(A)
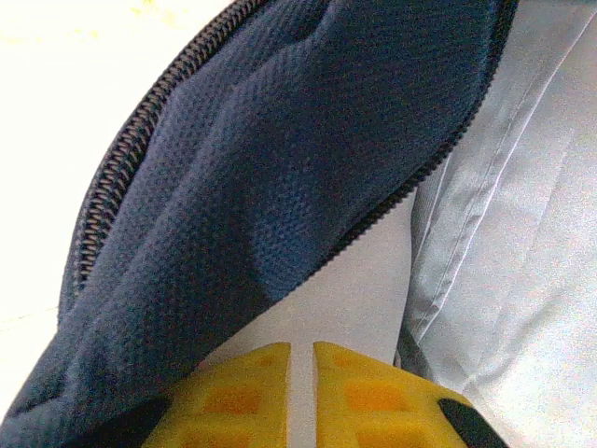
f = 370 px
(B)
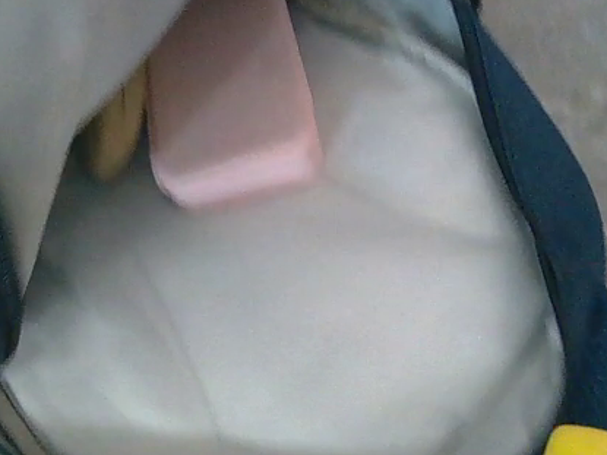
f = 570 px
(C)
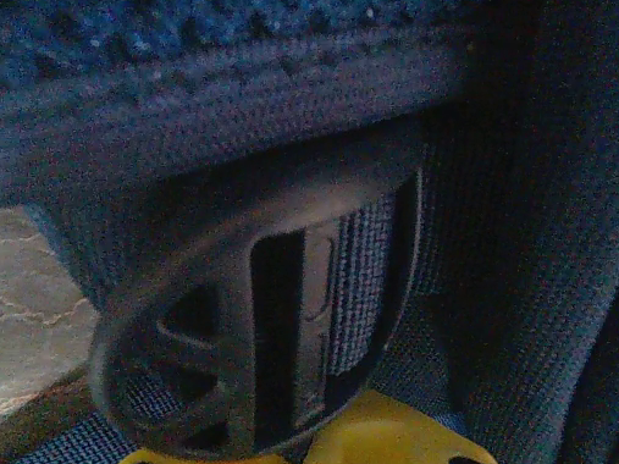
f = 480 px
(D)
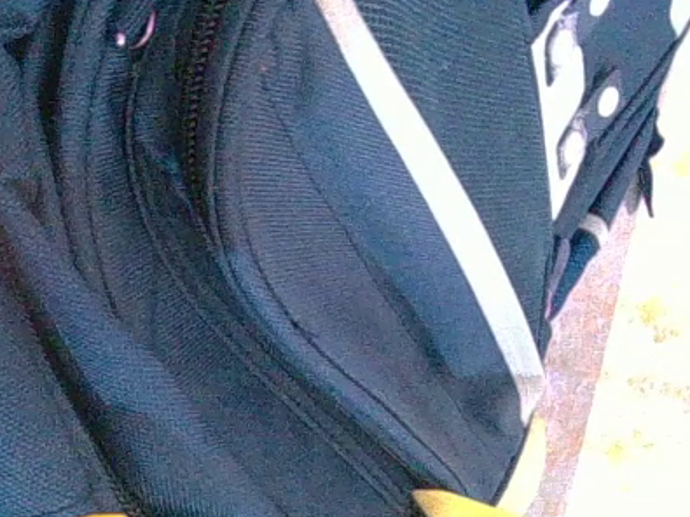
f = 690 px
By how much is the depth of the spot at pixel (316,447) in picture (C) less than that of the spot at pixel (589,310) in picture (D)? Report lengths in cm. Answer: 52.6 cm
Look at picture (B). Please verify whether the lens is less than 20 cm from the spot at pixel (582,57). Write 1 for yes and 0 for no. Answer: 0
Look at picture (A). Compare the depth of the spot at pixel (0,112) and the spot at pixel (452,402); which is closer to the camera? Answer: the spot at pixel (452,402)
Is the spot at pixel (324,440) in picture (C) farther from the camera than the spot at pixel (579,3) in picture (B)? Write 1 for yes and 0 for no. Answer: 0
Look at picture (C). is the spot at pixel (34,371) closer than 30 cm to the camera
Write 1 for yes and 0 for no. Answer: 1
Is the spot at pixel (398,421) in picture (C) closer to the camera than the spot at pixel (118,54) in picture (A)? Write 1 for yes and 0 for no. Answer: 1
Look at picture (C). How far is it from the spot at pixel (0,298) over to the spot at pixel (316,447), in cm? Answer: around 7.0 cm
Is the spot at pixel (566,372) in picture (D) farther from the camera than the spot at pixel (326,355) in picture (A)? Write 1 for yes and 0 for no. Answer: 1
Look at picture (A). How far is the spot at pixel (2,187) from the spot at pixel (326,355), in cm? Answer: around 47.4 cm
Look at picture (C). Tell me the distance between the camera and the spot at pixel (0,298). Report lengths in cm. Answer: around 9.4 cm
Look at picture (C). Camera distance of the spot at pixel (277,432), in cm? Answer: around 6.7 cm
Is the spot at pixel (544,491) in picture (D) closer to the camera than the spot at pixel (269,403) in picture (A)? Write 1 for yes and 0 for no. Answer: 0
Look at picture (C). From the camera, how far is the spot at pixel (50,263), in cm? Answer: around 9.8 cm
